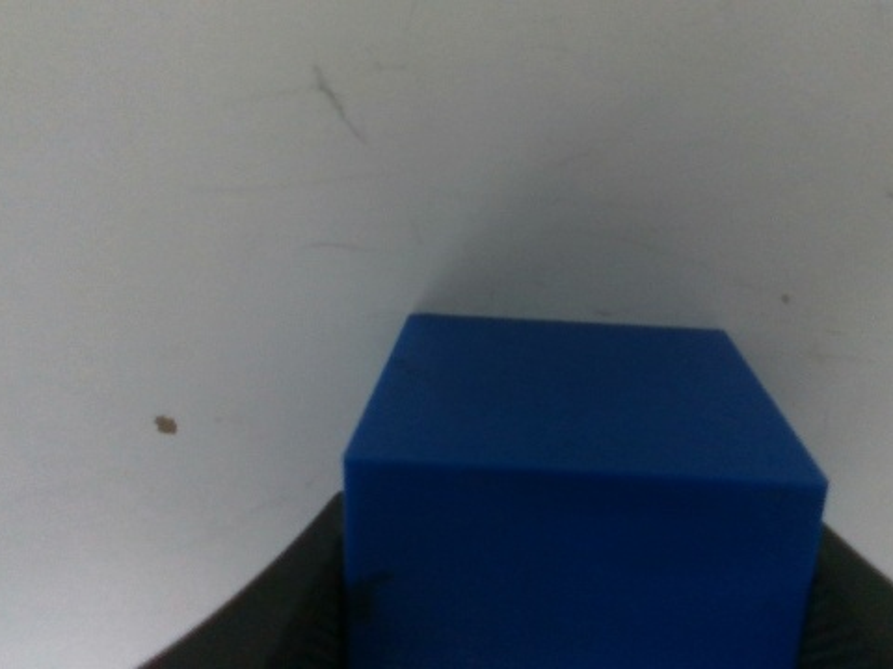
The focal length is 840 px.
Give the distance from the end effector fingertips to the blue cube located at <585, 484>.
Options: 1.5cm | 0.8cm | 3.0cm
3.0cm
